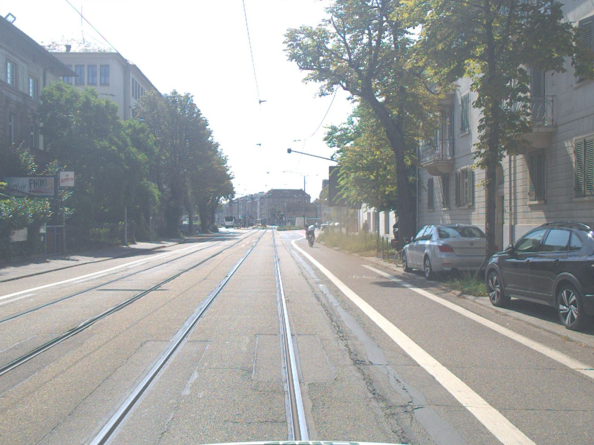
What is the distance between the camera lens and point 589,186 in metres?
18.1

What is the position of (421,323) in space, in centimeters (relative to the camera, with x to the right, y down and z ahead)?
(195, 151, 948)

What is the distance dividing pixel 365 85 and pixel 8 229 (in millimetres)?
15175

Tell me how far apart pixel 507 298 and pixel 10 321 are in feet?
28.2

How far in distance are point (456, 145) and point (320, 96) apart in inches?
456

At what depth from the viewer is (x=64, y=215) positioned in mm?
30777

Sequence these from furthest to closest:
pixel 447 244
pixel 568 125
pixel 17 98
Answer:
pixel 17 98 → pixel 568 125 → pixel 447 244

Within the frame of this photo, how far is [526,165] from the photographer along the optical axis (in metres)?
22.5

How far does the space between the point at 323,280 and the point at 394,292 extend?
2.62 meters

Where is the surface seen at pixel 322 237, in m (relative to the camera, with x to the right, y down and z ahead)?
(2.16, 1.22, 51.21)

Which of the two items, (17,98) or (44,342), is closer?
(44,342)

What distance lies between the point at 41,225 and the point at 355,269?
14.9 m

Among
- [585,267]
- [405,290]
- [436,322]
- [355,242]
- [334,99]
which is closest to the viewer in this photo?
[585,267]

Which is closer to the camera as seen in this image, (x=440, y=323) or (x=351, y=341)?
(x=351, y=341)

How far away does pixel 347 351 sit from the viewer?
7252mm

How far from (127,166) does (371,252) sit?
1679cm

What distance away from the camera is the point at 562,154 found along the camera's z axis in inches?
776

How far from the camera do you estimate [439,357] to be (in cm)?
705

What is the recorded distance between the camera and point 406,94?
834 inches

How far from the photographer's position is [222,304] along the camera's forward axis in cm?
1141

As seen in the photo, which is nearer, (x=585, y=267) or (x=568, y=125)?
(x=585, y=267)

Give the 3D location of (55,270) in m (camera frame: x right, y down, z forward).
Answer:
(-9.06, 1.73, 22.26)

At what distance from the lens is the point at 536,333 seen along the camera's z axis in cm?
878
